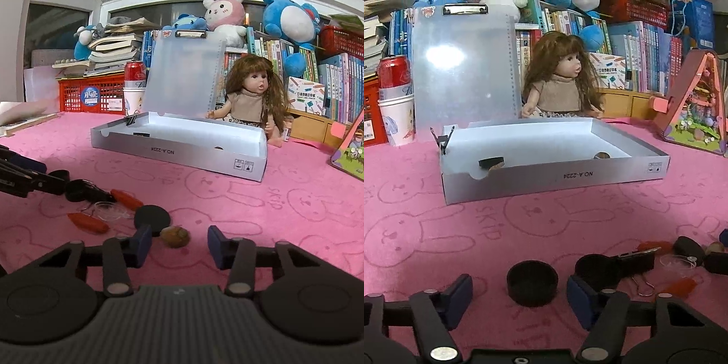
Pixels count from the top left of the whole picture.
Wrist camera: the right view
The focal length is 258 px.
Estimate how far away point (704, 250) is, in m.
0.188
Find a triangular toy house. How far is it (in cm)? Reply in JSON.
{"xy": [699, 107], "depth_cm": 44.9}
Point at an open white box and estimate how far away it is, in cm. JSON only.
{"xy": [540, 179], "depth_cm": 27.0}
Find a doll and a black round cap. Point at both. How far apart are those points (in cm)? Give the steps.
Doll: pixel (560, 90), depth ≈ 49.6 cm
Black round cap: pixel (532, 283), depth ≈ 16.1 cm
Offset in the image plane ≈ 32.1 cm
Depth offset = 49.6 - 16.1 = 33.5 cm
Straight-line distance = sqrt(offset in the image plane^2 + depth offset^2) = sqrt(32.1^2 + 33.5^2) = 46.4 cm
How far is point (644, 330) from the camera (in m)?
0.134
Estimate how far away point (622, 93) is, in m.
0.598
